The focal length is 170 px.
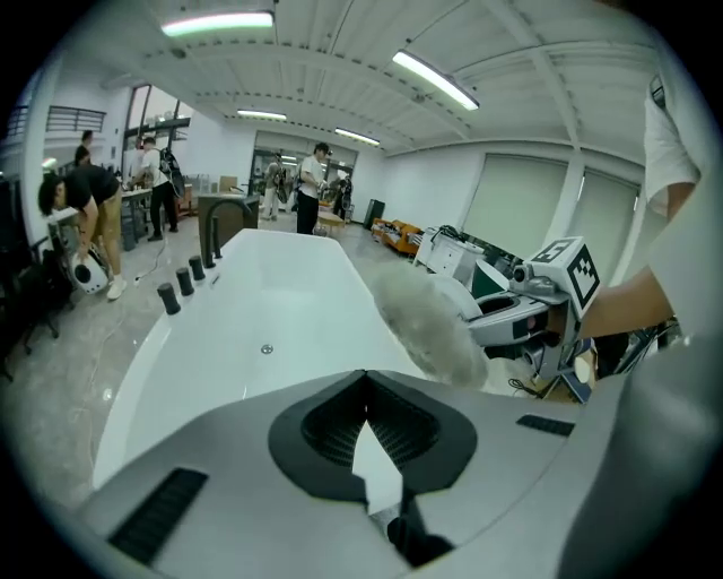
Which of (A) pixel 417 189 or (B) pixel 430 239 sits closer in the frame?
(B) pixel 430 239

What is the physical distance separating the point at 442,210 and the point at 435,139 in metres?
1.78

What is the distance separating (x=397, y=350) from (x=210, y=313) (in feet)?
2.23

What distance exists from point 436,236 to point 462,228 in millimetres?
687

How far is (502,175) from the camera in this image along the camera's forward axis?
2.06 meters

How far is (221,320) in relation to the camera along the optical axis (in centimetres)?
59.8

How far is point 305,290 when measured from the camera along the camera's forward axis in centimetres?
134.3

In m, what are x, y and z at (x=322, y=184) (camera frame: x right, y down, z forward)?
(-0.639, -1.616, 2.444)

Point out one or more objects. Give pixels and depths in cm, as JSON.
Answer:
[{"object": "tub", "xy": [281, 304], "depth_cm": 116.6}, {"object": "duster", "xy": [430, 328], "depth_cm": 15.0}]

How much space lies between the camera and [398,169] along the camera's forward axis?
4448 mm

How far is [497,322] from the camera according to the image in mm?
140

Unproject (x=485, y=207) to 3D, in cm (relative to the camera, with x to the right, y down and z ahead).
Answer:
(209.3, -135.3, 240.4)

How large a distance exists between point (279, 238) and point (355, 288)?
0.80 metres

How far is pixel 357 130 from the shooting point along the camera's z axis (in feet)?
11.47

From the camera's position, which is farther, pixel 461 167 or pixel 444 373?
pixel 461 167

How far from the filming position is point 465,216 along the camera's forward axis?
2.73 m

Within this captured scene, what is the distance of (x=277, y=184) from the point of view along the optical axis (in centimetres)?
346.9

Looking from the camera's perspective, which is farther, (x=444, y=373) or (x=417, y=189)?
(x=417, y=189)
